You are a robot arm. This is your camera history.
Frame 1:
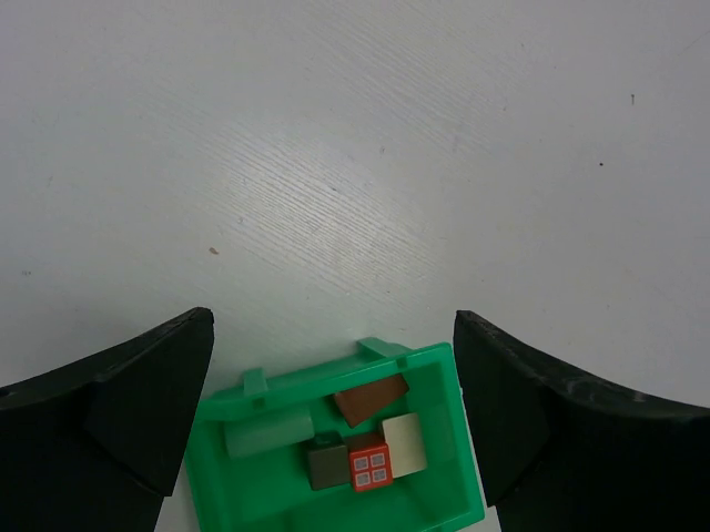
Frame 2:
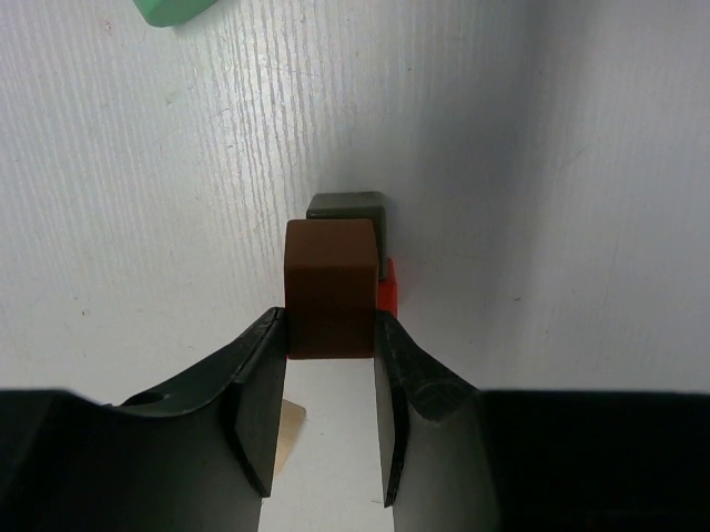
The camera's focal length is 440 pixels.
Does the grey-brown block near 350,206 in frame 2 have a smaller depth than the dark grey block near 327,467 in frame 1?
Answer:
Yep
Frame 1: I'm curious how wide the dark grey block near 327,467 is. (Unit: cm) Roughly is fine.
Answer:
3 centimeters
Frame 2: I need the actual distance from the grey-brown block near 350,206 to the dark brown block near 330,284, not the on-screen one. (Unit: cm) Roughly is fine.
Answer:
4 centimeters
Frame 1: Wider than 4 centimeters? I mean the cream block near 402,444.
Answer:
Nope
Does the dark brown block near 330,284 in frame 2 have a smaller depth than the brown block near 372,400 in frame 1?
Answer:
Yep
